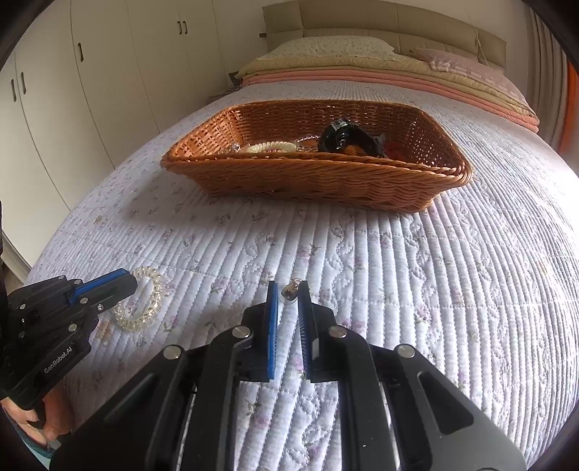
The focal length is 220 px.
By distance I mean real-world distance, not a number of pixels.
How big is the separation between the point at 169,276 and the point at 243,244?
0.231 ft

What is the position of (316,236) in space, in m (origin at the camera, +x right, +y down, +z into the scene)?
(0.023, 0.000, 0.179)

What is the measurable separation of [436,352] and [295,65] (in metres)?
1.182

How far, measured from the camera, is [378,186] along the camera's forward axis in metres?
0.156

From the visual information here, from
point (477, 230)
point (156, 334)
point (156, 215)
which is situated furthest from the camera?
point (156, 215)

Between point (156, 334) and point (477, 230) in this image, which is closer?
point (156, 334)

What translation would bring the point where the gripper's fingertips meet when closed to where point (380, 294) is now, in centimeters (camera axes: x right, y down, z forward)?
(6.1, 0.3, 0.8)

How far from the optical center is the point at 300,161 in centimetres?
14.6

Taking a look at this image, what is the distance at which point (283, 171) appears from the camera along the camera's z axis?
0.529 feet

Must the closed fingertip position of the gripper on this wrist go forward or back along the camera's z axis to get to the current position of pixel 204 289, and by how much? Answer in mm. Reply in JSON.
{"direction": "forward", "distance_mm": 26}

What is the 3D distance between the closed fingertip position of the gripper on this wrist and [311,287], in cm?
2.4

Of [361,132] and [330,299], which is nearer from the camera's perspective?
[330,299]

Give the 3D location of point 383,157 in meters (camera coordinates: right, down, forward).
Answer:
(0.088, -0.073, 0.187)

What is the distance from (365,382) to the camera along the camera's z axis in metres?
0.054

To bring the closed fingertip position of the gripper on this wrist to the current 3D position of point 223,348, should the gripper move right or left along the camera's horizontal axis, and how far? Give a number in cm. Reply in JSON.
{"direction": "left", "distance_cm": 2.4}

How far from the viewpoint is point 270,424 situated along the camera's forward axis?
8.9 centimetres

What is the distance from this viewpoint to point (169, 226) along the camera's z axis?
8.35 inches

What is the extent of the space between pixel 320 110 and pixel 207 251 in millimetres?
233

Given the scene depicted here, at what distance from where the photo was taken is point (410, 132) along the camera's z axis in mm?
237

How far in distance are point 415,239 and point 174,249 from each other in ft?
0.700

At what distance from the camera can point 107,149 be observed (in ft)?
2.737

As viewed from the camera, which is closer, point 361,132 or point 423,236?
point 423,236

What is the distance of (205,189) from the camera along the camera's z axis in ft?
0.728

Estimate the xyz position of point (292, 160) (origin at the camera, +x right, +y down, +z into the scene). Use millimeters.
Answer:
(3, -52, 148)

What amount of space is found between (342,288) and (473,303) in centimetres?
10.5

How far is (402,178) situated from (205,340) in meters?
0.170

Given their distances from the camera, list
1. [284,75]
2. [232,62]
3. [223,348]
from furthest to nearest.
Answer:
[232,62] → [284,75] → [223,348]
